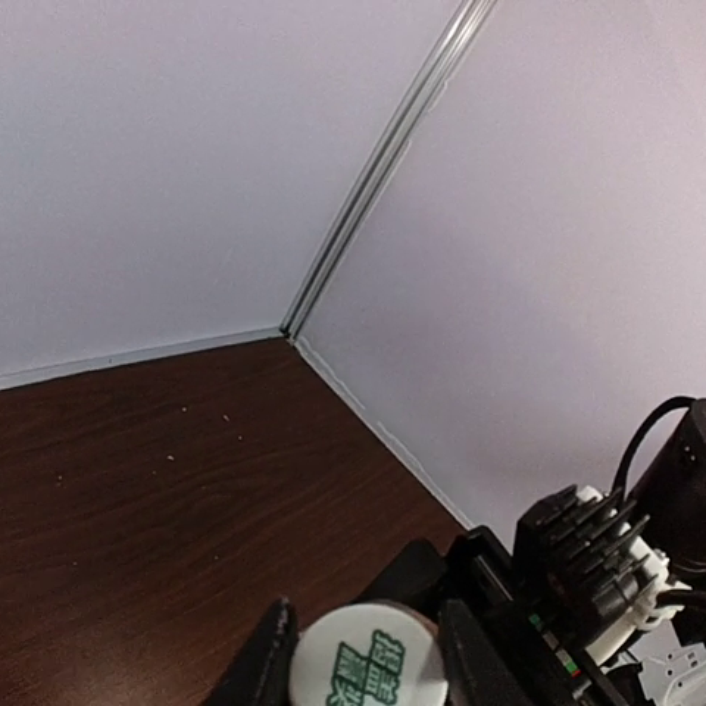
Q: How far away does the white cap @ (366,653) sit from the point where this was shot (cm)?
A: Approximately 7.4 cm
